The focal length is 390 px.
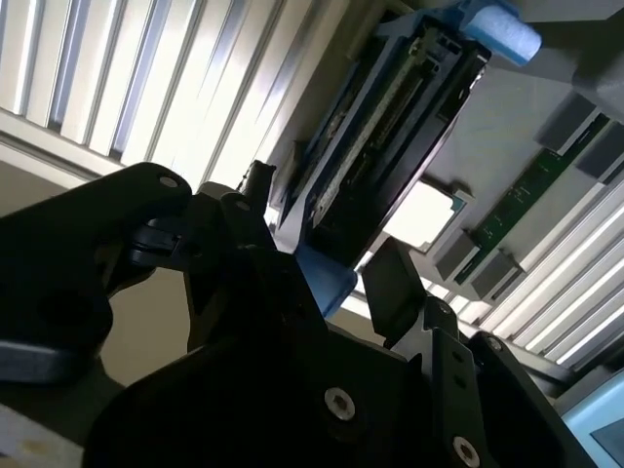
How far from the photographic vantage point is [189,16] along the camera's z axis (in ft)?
0.747

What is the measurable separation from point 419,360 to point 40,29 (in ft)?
0.930

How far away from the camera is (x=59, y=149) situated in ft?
0.897

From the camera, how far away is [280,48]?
0.234m

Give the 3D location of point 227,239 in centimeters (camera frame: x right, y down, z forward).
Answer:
(-2.2, 0.2, 10.2)

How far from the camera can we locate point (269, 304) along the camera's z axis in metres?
0.080

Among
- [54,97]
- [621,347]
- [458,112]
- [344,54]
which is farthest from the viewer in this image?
[621,347]

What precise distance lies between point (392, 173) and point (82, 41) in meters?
0.234

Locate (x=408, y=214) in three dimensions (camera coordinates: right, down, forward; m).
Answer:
(0.067, -0.012, 0.267)

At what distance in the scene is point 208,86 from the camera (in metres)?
0.248

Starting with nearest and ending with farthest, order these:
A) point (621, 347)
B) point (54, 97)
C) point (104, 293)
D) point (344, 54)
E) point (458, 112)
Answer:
point (104, 293) < point (458, 112) < point (344, 54) < point (54, 97) < point (621, 347)

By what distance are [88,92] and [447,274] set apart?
0.280m

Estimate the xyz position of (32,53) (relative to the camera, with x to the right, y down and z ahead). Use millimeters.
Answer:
(-175, -113, 241)

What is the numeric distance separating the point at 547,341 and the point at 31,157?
45.0 centimetres

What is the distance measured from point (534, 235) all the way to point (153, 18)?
11.69 inches

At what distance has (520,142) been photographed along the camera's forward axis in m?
0.249

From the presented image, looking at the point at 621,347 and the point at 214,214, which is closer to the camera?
the point at 214,214

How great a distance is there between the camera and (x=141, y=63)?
24.3cm

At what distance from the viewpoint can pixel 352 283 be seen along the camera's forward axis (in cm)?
12.1

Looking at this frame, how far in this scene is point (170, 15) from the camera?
228 millimetres

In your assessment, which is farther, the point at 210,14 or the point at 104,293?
the point at 210,14

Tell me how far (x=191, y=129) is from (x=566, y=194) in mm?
265

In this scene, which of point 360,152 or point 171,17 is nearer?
point 360,152
